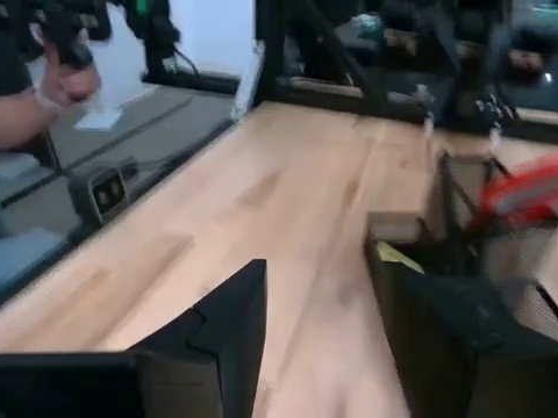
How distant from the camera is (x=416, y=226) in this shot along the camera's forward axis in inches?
15.39

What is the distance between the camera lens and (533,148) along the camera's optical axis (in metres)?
0.60

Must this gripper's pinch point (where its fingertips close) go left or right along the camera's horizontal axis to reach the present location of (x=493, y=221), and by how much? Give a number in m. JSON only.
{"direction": "right", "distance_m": 0.132}

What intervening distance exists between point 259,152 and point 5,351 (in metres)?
0.38

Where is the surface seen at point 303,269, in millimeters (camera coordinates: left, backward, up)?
(-24, -352, -57)

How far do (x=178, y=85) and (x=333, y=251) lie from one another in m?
0.58

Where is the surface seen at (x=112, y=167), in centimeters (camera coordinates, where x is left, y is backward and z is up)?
(17.0, -38.9, 4.2)

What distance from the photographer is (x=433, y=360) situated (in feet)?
0.24

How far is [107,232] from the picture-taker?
1.291 feet

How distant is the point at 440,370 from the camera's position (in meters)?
0.07

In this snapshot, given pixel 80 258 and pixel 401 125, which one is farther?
pixel 401 125

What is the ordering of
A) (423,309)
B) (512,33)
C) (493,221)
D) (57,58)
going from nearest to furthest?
(423,309) < (493,221) < (512,33) < (57,58)

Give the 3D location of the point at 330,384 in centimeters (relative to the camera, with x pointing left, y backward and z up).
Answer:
(-3.6, -25.6, -12.1)

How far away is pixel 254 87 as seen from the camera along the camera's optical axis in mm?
680

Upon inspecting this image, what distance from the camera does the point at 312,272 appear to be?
13.74 inches

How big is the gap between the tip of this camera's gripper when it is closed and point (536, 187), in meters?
0.19

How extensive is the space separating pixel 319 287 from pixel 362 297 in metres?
0.04

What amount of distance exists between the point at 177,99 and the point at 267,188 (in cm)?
41.0

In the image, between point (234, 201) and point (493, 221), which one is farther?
point (234, 201)

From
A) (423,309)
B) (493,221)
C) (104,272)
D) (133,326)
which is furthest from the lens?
(104,272)

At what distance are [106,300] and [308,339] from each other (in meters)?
0.17

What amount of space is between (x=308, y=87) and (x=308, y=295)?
494mm

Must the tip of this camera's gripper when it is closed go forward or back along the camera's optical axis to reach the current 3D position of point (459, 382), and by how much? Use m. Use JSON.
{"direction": "back", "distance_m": 0.046}

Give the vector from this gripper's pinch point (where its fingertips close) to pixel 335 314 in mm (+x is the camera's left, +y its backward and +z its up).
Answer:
(-32, -199, -68)

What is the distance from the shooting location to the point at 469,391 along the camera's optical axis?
0.06 meters

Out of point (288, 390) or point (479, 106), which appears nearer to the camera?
point (288, 390)

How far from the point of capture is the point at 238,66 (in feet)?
2.41
